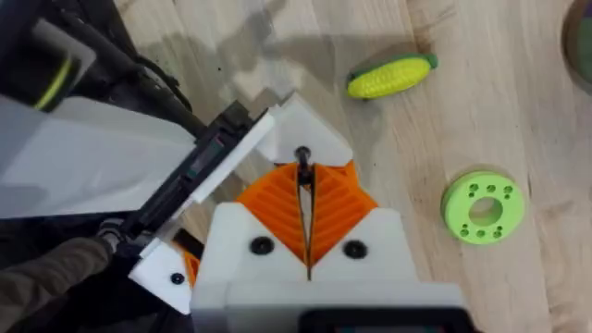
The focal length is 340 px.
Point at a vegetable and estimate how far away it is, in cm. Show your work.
Pixel: (390, 76)
Edge pixels: (347, 92), (436, 60)
Span in pixels = √((436 − 347)² + (92 − 60)²) = 95 px
Real span ≈ 9.4 cm
Distance = focal length × real span / span in pixels = 340 × 9.4 / 95 = 33.6 cm
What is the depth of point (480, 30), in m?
0.354
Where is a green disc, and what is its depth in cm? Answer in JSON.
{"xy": [482, 205], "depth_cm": 40.8}
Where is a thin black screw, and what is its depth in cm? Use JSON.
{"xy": [302, 154], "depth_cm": 20.5}
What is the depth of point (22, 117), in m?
0.113
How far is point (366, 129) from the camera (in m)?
0.388
